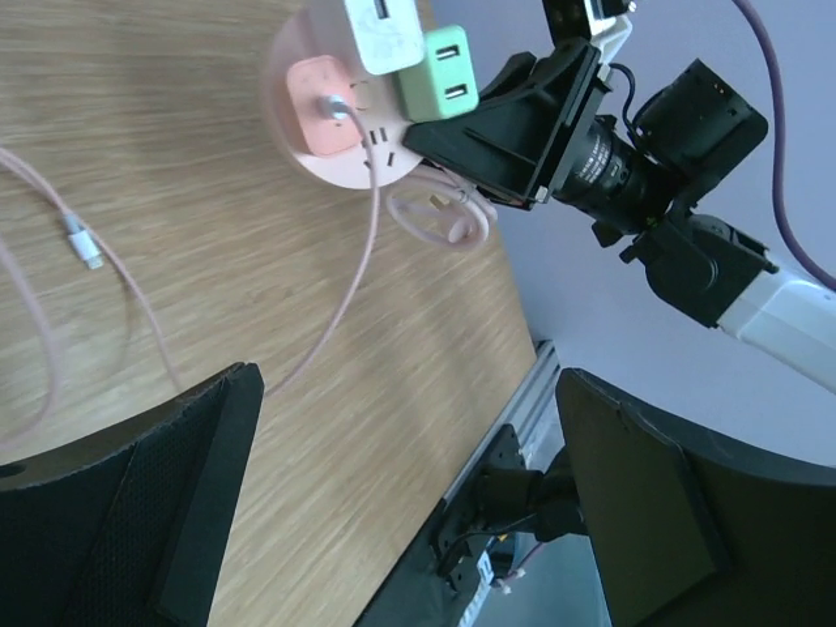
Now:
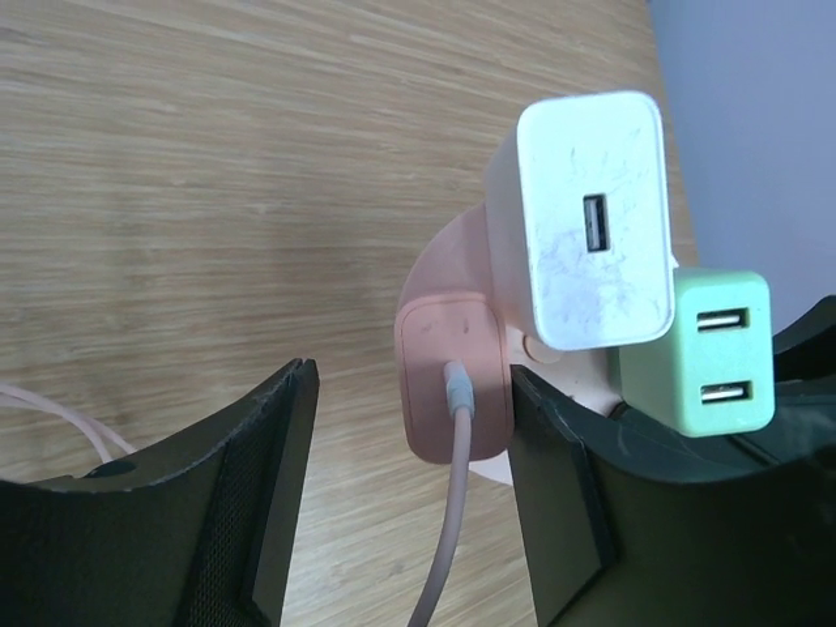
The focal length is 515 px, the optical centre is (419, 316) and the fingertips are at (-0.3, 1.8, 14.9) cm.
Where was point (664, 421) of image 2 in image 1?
[432, 118]
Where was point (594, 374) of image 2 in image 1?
[391, 109]
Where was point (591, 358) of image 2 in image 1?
[387, 98]
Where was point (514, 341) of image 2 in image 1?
[352, 85]
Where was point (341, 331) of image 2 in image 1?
[204, 124]
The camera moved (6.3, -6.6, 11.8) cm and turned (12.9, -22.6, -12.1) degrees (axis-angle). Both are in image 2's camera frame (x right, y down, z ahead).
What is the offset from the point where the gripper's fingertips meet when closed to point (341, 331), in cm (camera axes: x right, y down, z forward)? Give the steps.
Match in image 1: (204, 124)
Lens distortion: small
With the camera's turn undone = (204, 124) rotated by (-12.9, 22.6, 12.1) degrees = (451, 241)
Parallax in x = 451 - 341 = 110 px
Pixels from centre = 451 - 419 = 32 px
Depth = (focal length · move right - pixels from centre · move ahead) / parallax = (515 · 6.3 - 32 · 11.8) / 110 = (3244.5 - 377.6) / 110 = 2866.9 / 110 = 26.1 cm
Right of the camera = (x - centre x) · depth / focal length = (341 - 419) · 26.1 / 515 = -4.0 cm
Down from the camera = (y - centre y) · depth / focal length = (331 - 316) · 26.1 / 515 = 0.8 cm
Offset = (right, down, depth) - fingertips = (-4.0, 0.8, 26.1) - (-0.3, 1.8, 14.9) = (-3.7, -1.0, 11.2) cm
Would the fingertips close on that exact spot? no
